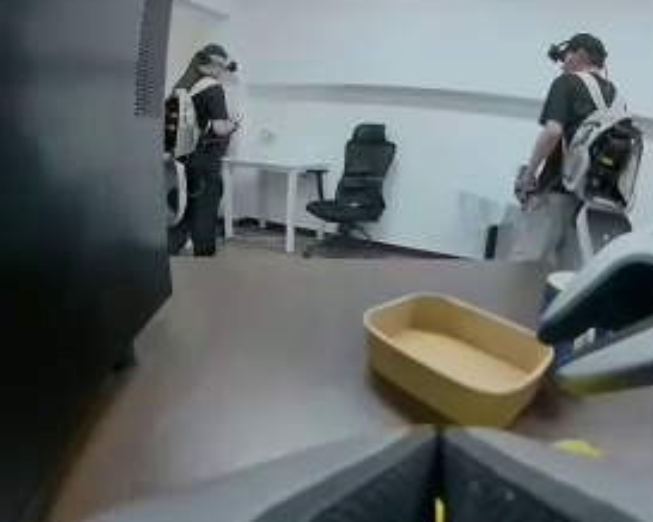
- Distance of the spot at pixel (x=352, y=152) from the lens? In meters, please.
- 3.209 m
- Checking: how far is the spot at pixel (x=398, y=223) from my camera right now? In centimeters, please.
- 324.0 cm
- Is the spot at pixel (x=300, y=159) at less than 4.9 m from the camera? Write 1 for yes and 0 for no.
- 1
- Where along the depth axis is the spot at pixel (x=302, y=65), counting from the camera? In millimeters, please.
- 3305 mm
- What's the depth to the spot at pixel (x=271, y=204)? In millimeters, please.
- 3843 mm
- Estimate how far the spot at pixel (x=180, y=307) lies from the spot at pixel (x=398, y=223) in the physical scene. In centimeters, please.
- 292.4 cm
